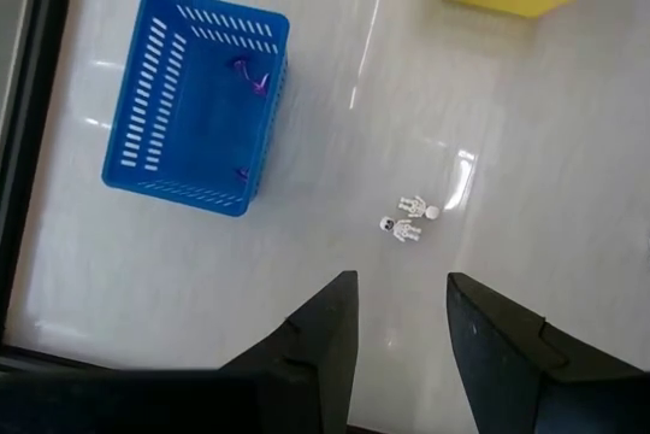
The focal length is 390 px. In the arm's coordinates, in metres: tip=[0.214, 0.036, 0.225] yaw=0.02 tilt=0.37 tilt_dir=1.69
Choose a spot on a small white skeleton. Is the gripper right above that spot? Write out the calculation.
Small white skeleton: at (401, 228)
Where the gripper would land: (391, 248)
Error right in the picture ≈ 0.008 m
Error up in the picture ≈ 0.018 m
Picture right, in the arm's axes = (cos(yaw), sin(yaw)) = (cos(0.02), sin(0.02)) = (1.000, 0.020)
Picture up, in the arm's axes = (-sin(yaw), cos(yaw)) = (-0.020, 1.000)
Move = error right × picture right + error up × picture up = 0.008 × (1.000, 0.020) + 0.018 × (-0.020, 1.000) = (0.008, 0.018) m
Goal = tip + move = (0.214, 0.036) + (0.008, 0.018) = (0.222, 0.054) m
Length of the move = √(0.008² + 0.018²) = 0.01970 m
Lined up (within 0.02 m)? 0.01970 < 0.02, so yes
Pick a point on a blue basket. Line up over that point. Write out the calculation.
Blue basket: at (194, 118)
Where the gripper would land: (391, 248)
Error right in the picture ≈ -0.173 m
Error up in the picture ≈ 0.114 m
Picture right, in the arm's axes = (cos(yaw), sin(yaw)) = (cos(0.02), sin(0.02)) = (1.000, 0.020)
Picture up, in the arm's axes = (-sin(yaw), cos(yaw)) = (-0.020, 1.000)
Move = error right × picture right + error up × picture up = -0.173 × (1.000, 0.020) + 0.114 × (-0.020, 1.000) = (-0.175, 0.111) m
Goal = tip + move = (0.214, 0.036) + (-0.175, 0.111) = (0.039, 0.147) m
Length of the move = √((-0.175)² + 0.111²) = 0.207 m
Already lined up (within 0.02 m)? 0.207 ≥ 0.02, so no
